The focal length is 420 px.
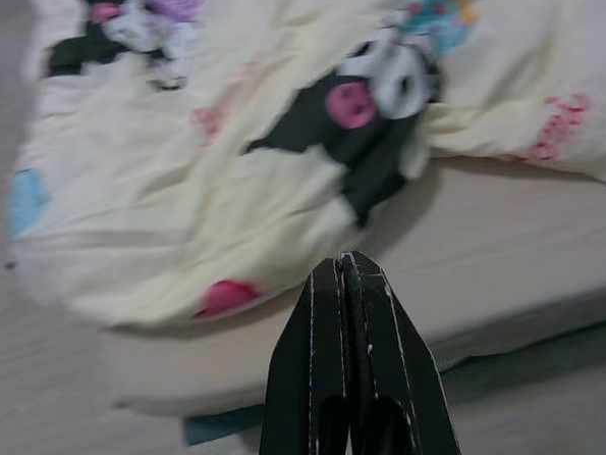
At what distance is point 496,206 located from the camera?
410 millimetres

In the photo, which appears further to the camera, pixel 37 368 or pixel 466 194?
pixel 37 368

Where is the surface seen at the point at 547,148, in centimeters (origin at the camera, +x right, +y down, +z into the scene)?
(22.6, -7.3, 38.1)

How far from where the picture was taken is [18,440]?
2.837ft

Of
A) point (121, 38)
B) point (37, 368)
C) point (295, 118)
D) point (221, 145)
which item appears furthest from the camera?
point (37, 368)

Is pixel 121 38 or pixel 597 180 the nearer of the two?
pixel 597 180

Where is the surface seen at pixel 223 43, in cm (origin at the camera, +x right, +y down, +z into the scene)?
(-9.2, -21.3, 48.9)

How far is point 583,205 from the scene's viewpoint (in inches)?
15.64

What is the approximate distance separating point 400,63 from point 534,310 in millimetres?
254

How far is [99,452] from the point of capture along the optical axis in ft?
2.751

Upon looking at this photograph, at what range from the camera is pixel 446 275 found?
15.53 inches

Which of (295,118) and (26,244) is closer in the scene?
(295,118)

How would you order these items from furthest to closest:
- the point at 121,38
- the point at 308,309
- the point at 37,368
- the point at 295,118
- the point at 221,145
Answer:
the point at 37,368
the point at 121,38
the point at 221,145
the point at 295,118
the point at 308,309

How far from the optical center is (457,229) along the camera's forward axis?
40.8cm

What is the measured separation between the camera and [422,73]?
0.382 meters

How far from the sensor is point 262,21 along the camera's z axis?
1.612 ft

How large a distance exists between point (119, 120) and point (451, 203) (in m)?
0.359

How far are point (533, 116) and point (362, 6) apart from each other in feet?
0.657

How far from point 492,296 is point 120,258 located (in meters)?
0.353

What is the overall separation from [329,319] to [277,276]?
295 mm

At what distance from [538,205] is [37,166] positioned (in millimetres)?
539

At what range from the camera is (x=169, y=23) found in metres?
0.524

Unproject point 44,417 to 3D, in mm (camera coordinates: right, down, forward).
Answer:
(-528, 388, 872)
